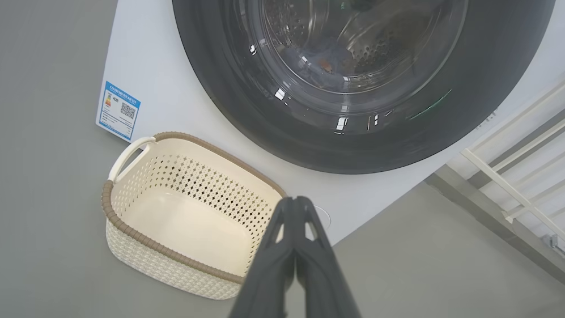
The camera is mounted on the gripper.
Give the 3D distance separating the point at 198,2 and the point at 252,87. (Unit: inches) 5.1 inches
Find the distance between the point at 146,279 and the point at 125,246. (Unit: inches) 3.8 inches
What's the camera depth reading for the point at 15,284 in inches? 13.9 inches
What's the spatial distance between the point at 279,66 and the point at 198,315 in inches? 16.2 inches
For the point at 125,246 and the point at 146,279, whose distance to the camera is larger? the point at 146,279
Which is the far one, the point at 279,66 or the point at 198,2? the point at 279,66
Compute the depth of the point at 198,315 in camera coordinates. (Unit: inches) 17.2 inches
